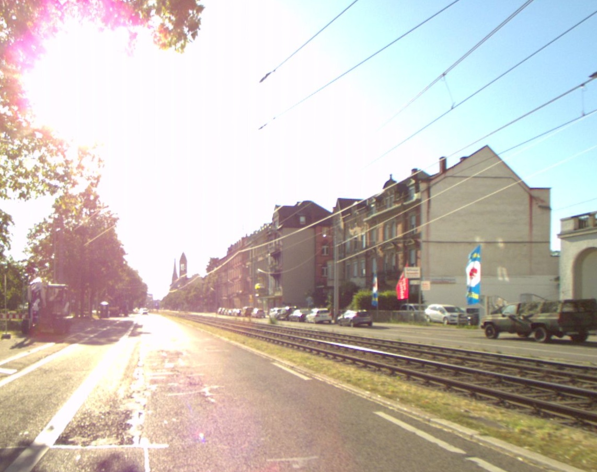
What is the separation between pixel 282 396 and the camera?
27.6ft

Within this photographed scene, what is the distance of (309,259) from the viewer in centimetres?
8380

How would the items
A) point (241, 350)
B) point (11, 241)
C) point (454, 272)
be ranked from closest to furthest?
point (241, 350), point (11, 241), point (454, 272)

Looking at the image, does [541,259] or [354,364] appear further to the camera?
[541,259]

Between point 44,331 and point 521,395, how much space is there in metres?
25.1

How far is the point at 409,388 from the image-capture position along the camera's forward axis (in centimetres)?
939

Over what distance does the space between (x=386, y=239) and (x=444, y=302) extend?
16759 mm

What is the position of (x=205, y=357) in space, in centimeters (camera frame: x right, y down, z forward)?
(-285, 369, 1420)

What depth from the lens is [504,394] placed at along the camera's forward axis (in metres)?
9.82

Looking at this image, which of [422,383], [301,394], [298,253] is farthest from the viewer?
[298,253]

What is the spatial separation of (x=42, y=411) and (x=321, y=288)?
65713 mm

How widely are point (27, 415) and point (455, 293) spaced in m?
53.6

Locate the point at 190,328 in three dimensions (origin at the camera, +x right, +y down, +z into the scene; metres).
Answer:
(-6.94, 5.78, 29.50)

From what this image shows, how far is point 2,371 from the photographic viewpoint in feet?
35.1

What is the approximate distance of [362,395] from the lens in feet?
27.8

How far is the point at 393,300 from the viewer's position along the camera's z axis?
180 ft

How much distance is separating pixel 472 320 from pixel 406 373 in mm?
28502

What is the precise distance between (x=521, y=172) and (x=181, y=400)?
2294 inches

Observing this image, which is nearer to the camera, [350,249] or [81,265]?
[81,265]

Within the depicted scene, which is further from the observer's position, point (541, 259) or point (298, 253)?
point (298, 253)

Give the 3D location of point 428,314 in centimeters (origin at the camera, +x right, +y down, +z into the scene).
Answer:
(1100, 736, 4777)

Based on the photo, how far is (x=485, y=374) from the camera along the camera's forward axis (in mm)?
12604

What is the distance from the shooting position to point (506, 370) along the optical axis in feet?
42.5
